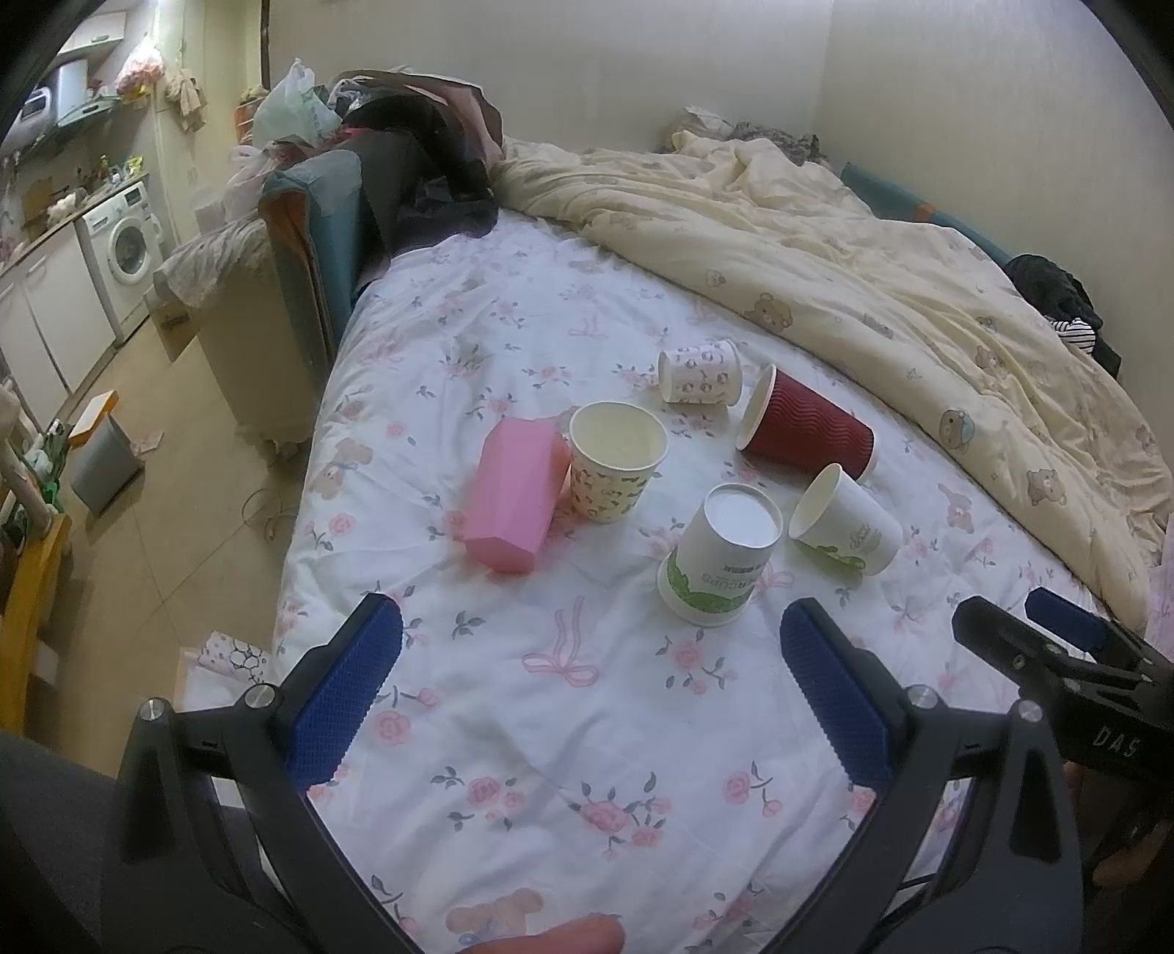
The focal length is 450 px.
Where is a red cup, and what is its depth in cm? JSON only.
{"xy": [792, 425], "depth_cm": 36.2}
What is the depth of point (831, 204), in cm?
92.9
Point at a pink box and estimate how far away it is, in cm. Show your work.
Location: (523, 465)
Edge pixels: (493, 568), (536, 420)
Apparent span = sqrt((536 - 493)^2 + (568 - 420)^2) = 154 px
Actual span ≈ 10.8 cm
Depth = focal length * actual span / apparent span = 450 * 10.8 / 154 = 31.6 cm
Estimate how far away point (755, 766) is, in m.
0.220
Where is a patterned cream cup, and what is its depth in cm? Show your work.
Location: (617, 442)
Edge pixels: (617, 401), (620, 516)
Apparent span = sqrt((620 - 617)^2 + (516 - 401)^2) = 115 px
Actual span ≈ 8.5 cm
Depth = focal length * actual span / apparent span = 450 * 8.5 / 115 = 33.3 cm
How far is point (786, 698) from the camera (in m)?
0.253
